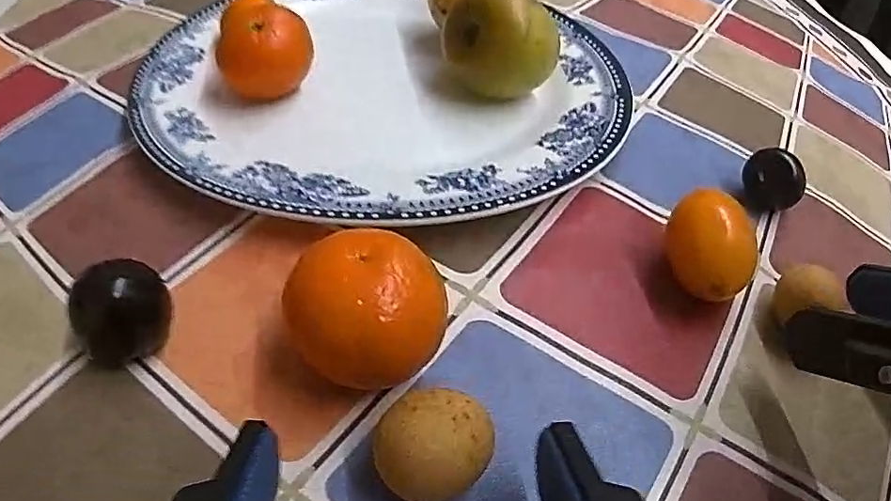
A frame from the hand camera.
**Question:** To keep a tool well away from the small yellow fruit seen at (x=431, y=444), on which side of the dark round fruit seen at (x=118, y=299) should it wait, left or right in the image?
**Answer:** left

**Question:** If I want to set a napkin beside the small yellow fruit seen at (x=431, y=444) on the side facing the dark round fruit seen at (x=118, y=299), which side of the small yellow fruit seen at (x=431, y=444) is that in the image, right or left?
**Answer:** left

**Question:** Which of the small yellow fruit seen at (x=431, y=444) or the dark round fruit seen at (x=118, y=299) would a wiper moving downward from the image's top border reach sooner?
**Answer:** the dark round fruit

